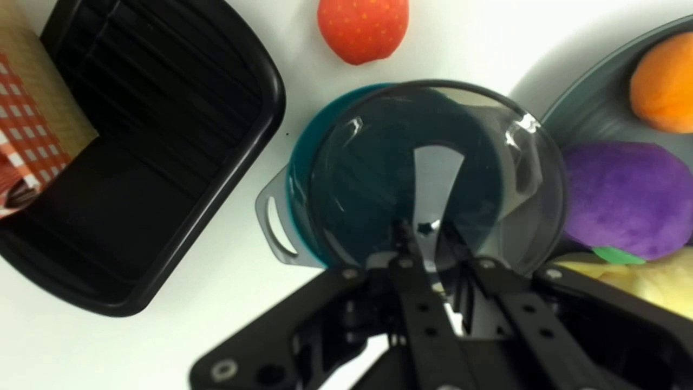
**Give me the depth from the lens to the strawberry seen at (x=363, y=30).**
The camera is 22.2cm from the strawberry seen at (x=363, y=30).

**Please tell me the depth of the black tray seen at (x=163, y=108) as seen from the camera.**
Approximately 28.7cm.

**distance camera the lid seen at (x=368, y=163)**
Roughly 16.5cm from the viewpoint.

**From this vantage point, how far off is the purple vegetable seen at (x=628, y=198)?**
Somewhere near 21.2cm.

